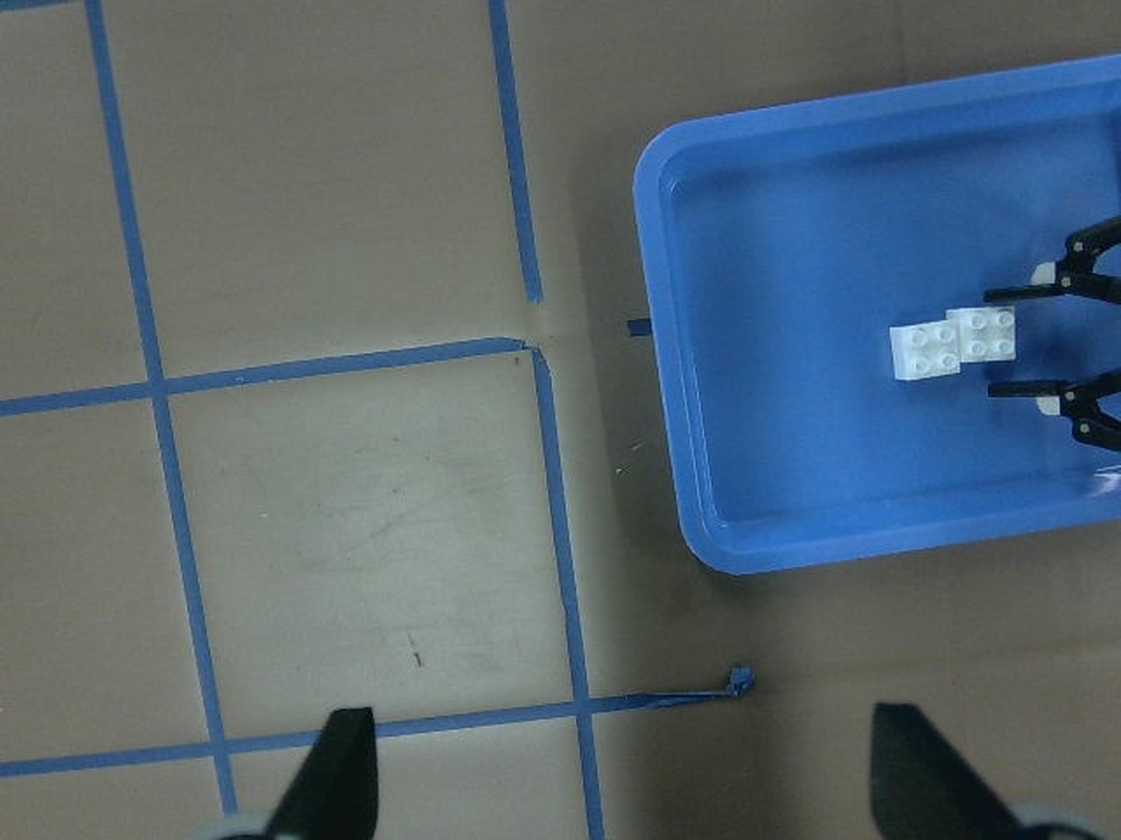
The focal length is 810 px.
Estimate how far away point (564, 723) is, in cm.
53.0
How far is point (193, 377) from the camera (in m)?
0.51
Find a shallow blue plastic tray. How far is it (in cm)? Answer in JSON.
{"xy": [803, 228], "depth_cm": 49.2}
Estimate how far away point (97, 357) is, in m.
0.51
